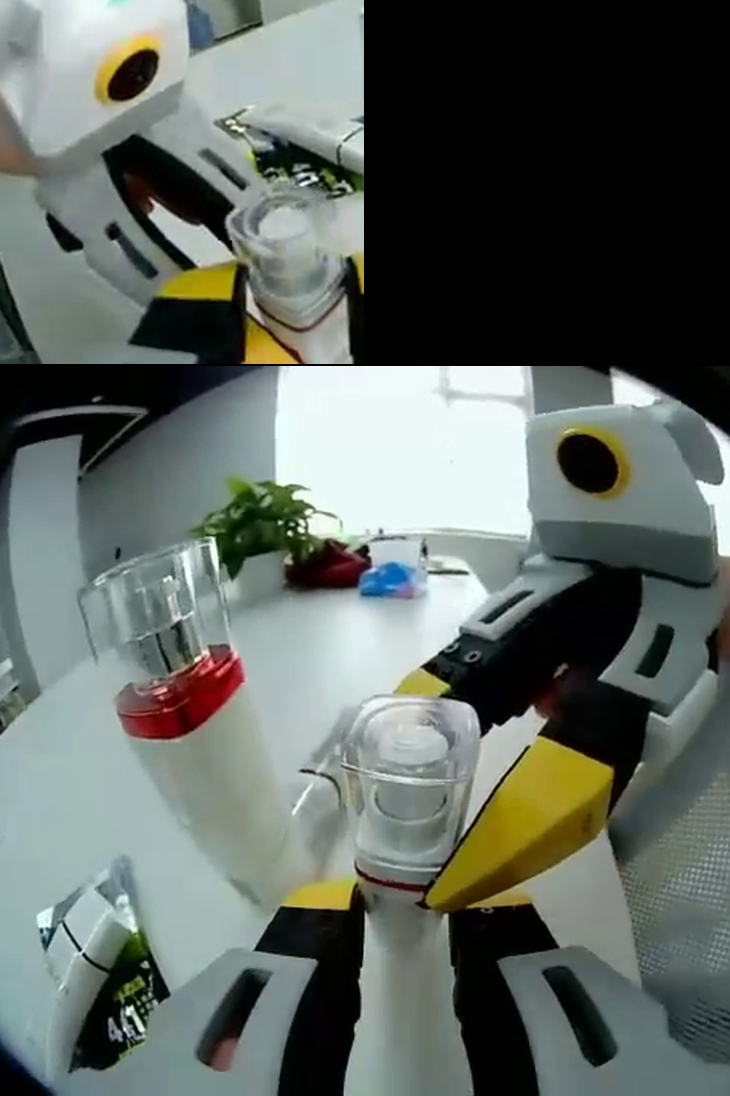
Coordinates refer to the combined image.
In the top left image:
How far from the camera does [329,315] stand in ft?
0.360

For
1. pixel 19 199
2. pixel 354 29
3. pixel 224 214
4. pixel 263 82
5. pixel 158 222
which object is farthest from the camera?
pixel 354 29

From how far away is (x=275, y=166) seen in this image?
321 millimetres

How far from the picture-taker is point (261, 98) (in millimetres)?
455

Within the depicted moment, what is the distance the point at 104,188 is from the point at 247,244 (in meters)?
0.066

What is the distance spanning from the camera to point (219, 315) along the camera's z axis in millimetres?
85

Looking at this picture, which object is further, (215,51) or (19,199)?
(215,51)

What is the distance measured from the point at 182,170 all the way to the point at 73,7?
0.084 metres

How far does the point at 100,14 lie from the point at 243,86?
1.431 feet

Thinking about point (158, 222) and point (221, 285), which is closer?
point (221, 285)

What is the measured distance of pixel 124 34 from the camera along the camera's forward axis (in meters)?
0.101

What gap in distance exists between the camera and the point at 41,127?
11.2 cm

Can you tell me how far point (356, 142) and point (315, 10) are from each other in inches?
29.88

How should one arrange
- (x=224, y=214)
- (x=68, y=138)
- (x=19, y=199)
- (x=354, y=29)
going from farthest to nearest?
(x=354, y=29), (x=19, y=199), (x=224, y=214), (x=68, y=138)

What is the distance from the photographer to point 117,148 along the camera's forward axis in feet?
0.520

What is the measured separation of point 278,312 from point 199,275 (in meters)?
0.030

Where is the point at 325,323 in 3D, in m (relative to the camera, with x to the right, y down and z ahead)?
(0.046, 0.052, 0.112)

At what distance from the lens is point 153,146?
157 millimetres

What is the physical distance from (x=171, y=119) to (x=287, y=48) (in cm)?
54.0

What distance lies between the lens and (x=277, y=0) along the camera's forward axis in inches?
102.86

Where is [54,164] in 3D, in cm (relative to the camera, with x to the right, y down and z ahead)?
(-4.7, -0.4, 12.6)

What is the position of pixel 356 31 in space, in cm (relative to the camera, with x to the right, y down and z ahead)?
(34.2, -30.0, 60.2)

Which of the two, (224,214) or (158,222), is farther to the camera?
(158,222)
